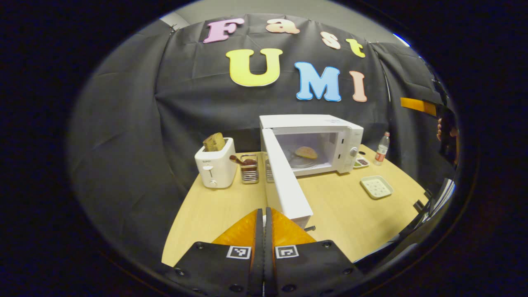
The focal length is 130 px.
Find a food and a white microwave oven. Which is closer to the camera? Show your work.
Food: at (306, 152), depth ≈ 65.5 cm
White microwave oven: at (330, 123), depth ≈ 49.6 cm
Compare the depths: 49.6 < 65.5
Closer to the camera: white microwave oven
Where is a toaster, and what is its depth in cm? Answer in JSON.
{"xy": [214, 167], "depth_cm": 46.2}
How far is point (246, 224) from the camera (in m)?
0.105
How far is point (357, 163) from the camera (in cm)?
63.9
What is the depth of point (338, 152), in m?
0.544
